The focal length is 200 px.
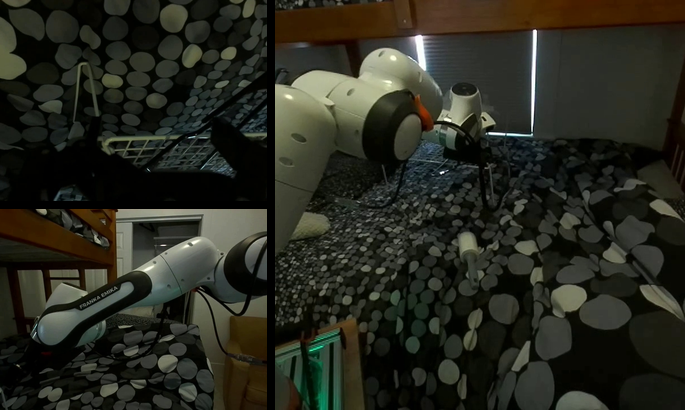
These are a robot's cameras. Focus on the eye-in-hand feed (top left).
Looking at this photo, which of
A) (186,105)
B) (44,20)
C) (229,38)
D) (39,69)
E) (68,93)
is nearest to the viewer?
(44,20)

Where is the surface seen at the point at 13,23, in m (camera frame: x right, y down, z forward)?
(-0.162, -0.105, 0.265)

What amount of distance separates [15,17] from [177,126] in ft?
1.368

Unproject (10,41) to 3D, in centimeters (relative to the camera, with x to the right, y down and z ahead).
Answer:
(-17.5, -8.3, 27.7)

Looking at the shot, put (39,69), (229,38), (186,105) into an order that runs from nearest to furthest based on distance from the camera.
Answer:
(39,69) → (229,38) → (186,105)

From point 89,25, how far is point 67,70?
0.100 meters

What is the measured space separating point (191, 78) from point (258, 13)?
0.146 m

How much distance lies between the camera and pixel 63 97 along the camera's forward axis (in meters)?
0.417

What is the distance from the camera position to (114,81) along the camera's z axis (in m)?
0.405

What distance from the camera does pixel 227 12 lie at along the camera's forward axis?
1.076 ft

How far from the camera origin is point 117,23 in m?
0.309

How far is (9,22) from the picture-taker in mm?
262

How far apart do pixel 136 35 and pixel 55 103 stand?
223 millimetres

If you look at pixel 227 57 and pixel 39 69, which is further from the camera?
pixel 227 57

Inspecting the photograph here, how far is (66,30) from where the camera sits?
30.6cm

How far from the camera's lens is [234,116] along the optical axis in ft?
1.917

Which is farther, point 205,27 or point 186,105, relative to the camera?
point 186,105

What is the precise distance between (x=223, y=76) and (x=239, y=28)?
10.9 cm

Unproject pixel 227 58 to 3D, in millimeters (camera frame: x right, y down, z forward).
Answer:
(174, -78, 395)

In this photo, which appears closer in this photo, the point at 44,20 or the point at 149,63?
the point at 44,20

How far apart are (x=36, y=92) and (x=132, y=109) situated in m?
0.206

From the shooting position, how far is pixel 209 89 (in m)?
0.464

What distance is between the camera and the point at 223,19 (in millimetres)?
339
